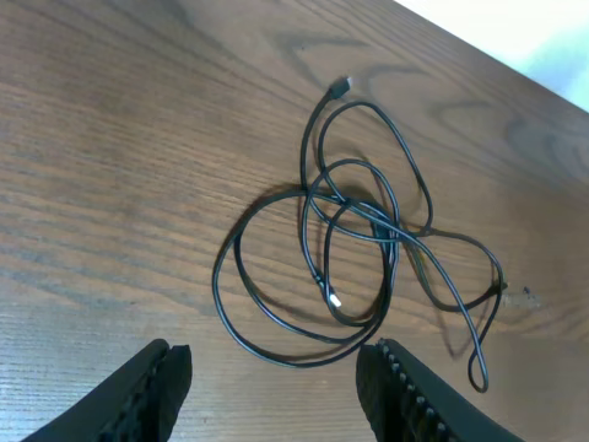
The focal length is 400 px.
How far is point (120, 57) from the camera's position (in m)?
0.293

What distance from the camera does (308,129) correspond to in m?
0.375

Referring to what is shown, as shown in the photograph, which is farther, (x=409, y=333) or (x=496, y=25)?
(x=496, y=25)

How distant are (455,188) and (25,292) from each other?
43.9 cm

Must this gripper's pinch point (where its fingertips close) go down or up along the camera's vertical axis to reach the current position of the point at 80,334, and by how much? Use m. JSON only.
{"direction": "down", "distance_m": 0.046}

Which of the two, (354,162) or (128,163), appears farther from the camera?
(354,162)

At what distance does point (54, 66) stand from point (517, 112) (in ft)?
1.789

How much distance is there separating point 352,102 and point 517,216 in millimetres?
293

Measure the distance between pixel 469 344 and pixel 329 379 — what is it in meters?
0.201

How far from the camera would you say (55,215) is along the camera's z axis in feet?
0.873

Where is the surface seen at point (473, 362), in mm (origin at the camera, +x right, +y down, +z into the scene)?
(210, 167, 478)

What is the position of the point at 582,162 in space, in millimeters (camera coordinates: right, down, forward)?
(440, -89, 628)

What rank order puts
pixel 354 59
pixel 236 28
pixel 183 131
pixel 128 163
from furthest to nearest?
pixel 354 59 > pixel 236 28 > pixel 183 131 > pixel 128 163

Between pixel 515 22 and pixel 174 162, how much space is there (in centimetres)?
41.2

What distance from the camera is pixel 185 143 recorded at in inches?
12.42

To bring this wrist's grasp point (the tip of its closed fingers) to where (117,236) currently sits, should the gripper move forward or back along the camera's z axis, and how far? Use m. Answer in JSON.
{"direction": "forward", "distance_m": 0.191}

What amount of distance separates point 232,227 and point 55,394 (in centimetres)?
17.3

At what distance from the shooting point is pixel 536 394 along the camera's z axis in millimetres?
541

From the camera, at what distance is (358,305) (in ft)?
1.300

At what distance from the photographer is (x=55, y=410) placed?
0.857 ft

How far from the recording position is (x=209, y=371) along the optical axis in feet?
1.040

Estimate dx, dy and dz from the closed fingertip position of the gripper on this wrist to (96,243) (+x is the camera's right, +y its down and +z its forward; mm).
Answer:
(-137, -18, 183)

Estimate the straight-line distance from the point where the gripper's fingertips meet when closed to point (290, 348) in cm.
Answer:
27.2

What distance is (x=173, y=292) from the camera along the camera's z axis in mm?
305

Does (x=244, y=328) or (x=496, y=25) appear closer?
(x=244, y=328)

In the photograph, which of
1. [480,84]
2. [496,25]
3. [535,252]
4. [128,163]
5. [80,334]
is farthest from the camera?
[535,252]

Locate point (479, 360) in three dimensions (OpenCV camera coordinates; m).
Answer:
(0.212, 0.161, 0.468)
